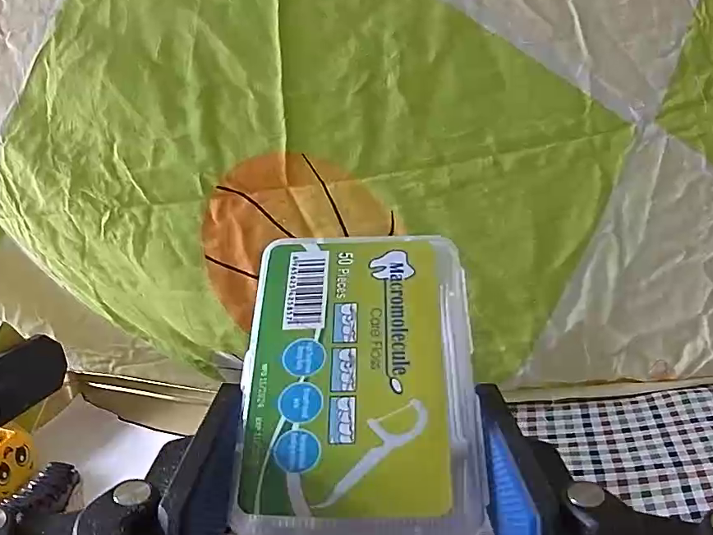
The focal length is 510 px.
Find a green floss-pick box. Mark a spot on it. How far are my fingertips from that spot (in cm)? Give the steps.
Where the fingertips would meet: pixel (358, 402), depth ≈ 12.9 cm
Green floss-pick box: pixel (360, 438), depth ≈ 9.7 cm
Ahead = object depth - fingertip depth = 9.7 - 12.9 = -3.2 cm
Right of the fingertips ≈ 0.0 cm
Down from the fingertips ≈ -0.2 cm
Straight-line distance = sqrt(ahead^2 + right^2 + down^2) = sqrt((-3.2)^2 + 0.0^2 + (-0.2)^2) = 3.2 cm
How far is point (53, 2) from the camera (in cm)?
31.8
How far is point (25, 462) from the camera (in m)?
0.296
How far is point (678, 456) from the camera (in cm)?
26.3
